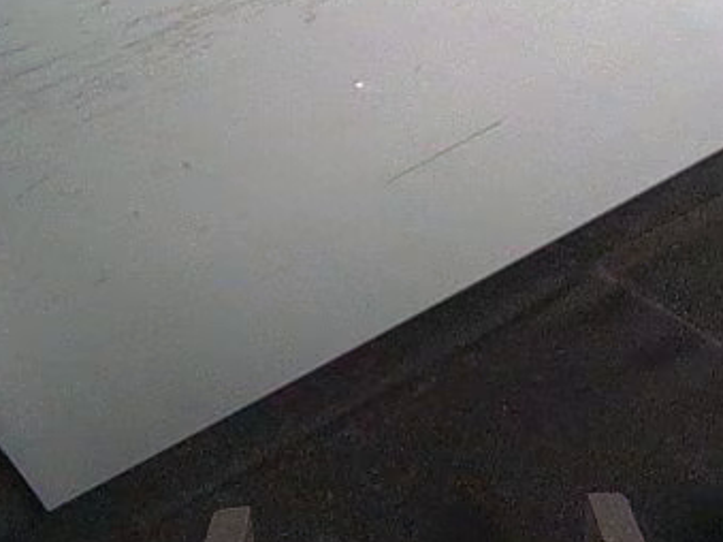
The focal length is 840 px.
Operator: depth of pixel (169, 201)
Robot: About 27.1 in.
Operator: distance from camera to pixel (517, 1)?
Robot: About 28.2 in.
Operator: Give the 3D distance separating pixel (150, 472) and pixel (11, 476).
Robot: About 13.2 in.
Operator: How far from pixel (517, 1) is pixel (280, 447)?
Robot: About 19.0 in.
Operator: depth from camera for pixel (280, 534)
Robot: About 13.8 in.
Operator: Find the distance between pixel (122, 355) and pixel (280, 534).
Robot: About 16.2 in.
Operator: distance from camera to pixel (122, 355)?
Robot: About 28.6 in.
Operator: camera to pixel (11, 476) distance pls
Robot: About 27.4 in.
